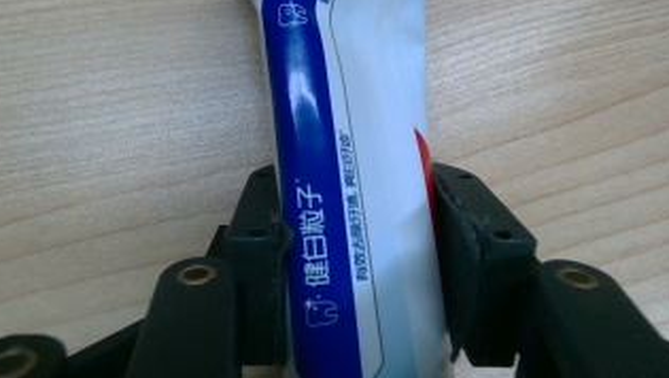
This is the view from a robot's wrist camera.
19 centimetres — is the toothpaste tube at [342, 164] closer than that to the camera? yes
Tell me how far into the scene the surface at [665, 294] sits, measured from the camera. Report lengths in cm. 12.3 centimetres
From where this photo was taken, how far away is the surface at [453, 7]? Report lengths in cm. 12.9 centimetres
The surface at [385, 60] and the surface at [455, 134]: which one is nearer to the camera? the surface at [385, 60]
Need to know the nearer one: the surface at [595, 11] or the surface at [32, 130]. the surface at [32, 130]
